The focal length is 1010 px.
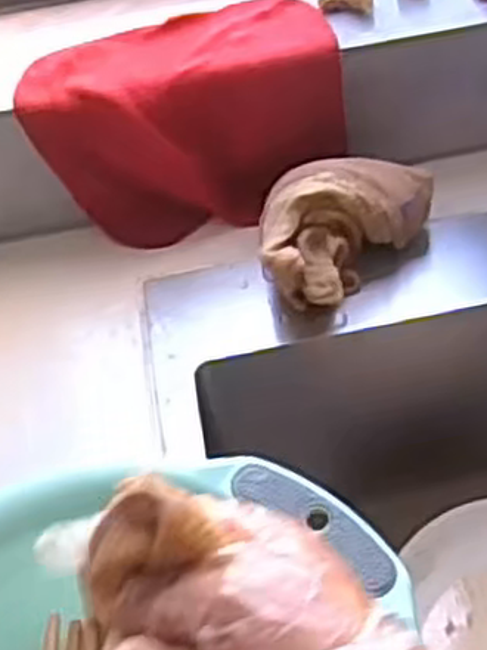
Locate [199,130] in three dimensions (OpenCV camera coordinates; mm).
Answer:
(-28, -124, 637)

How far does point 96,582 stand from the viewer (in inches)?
14.67

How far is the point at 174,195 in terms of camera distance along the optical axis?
0.668 metres

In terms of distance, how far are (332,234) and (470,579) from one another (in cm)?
24.6

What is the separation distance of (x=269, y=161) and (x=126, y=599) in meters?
0.349

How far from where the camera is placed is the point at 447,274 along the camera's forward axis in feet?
2.373

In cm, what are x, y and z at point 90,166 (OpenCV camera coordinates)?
(-9.8, -10.3, 65.1)

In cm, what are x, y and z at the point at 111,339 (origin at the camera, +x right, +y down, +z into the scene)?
(-8.3, 0.8, 64.8)

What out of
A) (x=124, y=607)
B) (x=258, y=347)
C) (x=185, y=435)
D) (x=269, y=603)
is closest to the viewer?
(x=269, y=603)

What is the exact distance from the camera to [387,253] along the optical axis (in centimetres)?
66.0

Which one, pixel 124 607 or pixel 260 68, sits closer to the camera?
pixel 124 607

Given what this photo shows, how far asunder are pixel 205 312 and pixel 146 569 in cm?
31.0

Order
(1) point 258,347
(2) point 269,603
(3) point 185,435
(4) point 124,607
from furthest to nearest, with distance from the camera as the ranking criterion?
(1) point 258,347 > (3) point 185,435 > (4) point 124,607 > (2) point 269,603

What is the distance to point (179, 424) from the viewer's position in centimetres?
60.3

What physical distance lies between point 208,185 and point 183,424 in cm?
16.1

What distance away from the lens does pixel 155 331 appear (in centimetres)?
65.6

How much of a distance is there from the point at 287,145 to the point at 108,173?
0.117m

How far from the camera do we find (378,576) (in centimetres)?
42.9

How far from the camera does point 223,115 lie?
2.072ft

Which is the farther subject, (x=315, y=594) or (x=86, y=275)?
(x=86, y=275)

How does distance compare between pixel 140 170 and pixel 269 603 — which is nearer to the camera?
pixel 269 603

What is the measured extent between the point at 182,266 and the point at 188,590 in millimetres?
354

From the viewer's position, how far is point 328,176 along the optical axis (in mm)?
614
